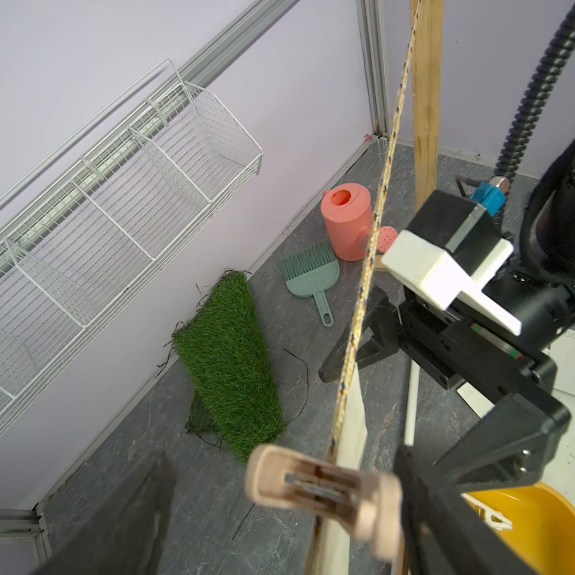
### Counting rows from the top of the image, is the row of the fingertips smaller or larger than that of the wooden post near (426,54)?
The row number is larger for the fingertips.

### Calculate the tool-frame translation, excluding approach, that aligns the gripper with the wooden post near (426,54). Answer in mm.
Go 147 millimeters right and 132 millimeters up.

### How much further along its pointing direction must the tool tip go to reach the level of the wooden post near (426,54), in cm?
Looks like 31.2 centimeters.

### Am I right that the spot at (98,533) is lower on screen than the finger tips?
Yes.

